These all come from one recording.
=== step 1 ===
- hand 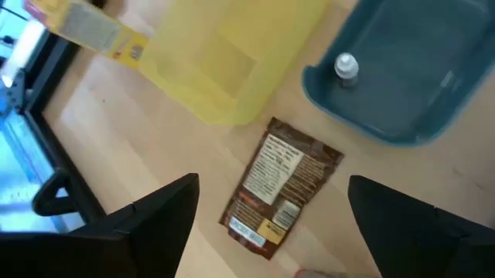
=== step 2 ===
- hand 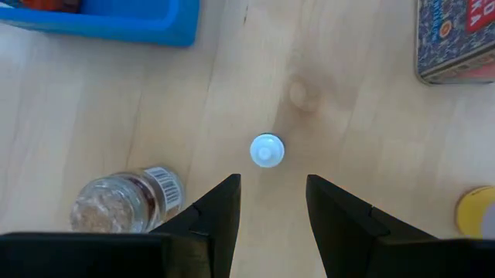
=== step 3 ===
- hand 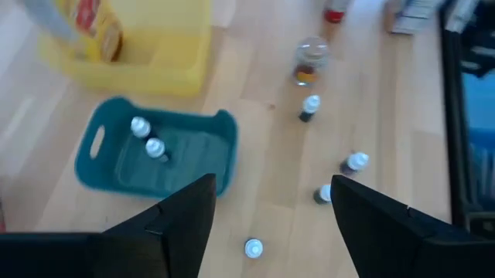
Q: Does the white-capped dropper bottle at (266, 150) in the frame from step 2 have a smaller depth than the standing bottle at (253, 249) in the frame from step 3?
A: yes
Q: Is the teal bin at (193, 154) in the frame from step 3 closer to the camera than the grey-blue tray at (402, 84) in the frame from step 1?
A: no
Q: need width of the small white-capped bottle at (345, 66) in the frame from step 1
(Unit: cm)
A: 1.8 cm
